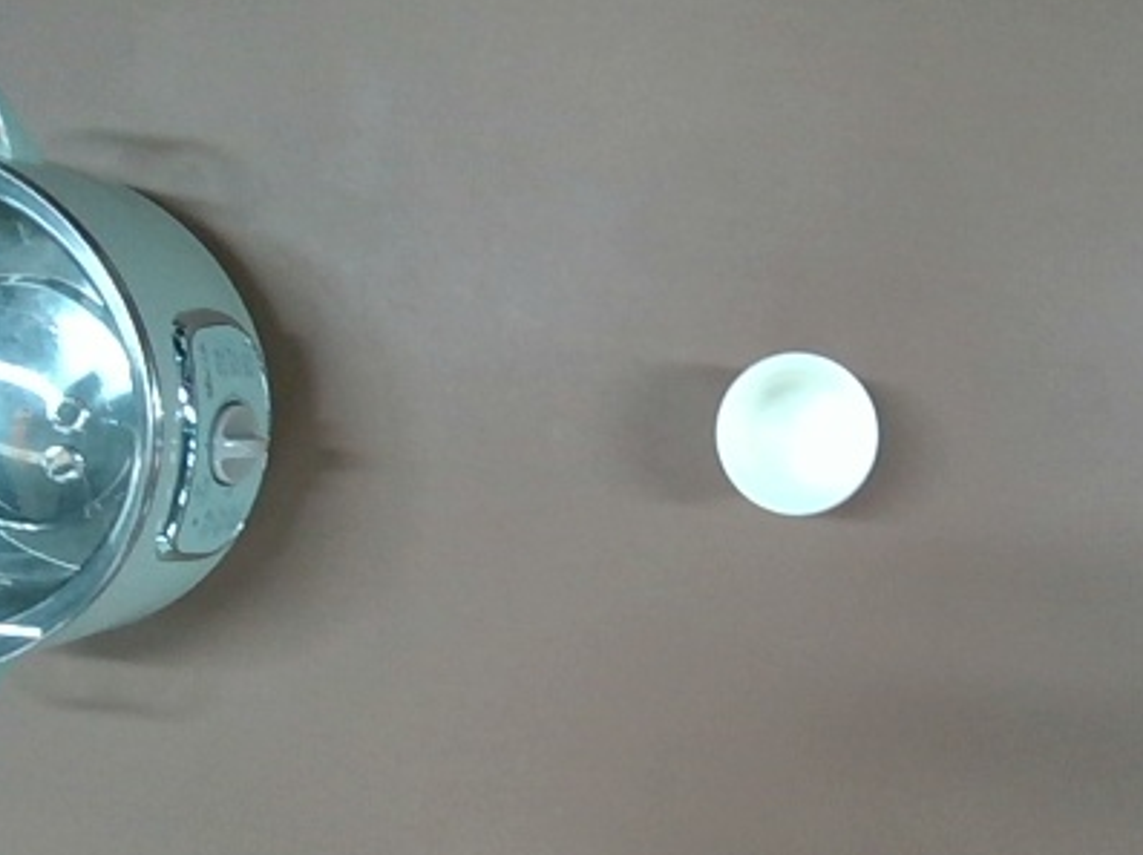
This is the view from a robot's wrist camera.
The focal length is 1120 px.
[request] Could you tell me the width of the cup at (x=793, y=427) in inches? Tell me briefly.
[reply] About 3.0 inches.
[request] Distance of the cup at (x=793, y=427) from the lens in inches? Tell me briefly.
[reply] 21.7 inches or so.
